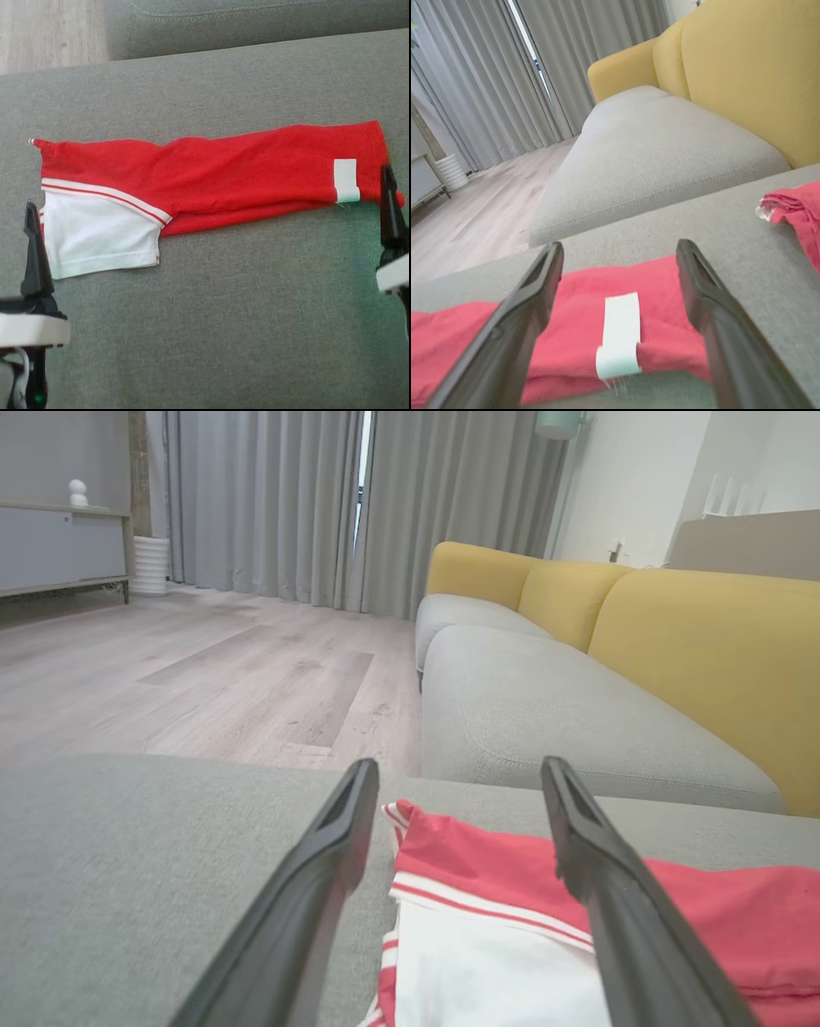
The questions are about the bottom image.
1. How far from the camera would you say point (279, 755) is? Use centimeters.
116.3 centimeters
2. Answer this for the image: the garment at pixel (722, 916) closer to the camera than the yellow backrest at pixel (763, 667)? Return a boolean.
true
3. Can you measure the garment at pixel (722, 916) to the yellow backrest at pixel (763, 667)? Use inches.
29.6 inches
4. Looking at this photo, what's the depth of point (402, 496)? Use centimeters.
331.5 centimeters
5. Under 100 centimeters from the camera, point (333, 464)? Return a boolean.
false
